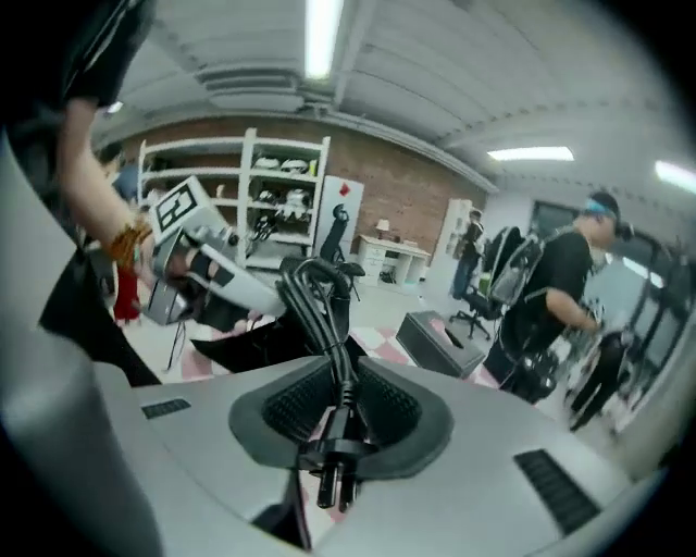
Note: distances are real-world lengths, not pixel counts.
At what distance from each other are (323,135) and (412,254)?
100.70 inches

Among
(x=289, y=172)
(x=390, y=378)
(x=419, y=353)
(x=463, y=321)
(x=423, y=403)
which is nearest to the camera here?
(x=423, y=403)

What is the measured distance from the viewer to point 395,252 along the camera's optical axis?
3126 millimetres

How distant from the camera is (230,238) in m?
0.18

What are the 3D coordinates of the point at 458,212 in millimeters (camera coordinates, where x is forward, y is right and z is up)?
(2816, 2259, 1288)

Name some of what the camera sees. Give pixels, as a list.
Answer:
- plug [332, 462]

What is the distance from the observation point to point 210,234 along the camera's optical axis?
0.15 meters

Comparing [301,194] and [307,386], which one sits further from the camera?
[301,194]

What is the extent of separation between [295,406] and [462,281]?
3.44 meters

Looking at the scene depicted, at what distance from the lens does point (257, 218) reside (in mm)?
2175

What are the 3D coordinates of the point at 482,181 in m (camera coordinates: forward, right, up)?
(2.622, 2.909, 2.041)

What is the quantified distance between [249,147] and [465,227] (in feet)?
12.53

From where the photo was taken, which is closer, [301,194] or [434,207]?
[301,194]

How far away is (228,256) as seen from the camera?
0.19 m

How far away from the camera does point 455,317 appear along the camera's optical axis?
2.25 m

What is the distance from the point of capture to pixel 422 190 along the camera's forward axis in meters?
2.85

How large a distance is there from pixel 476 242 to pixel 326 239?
8.553 ft

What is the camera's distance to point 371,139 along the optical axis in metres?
2.35
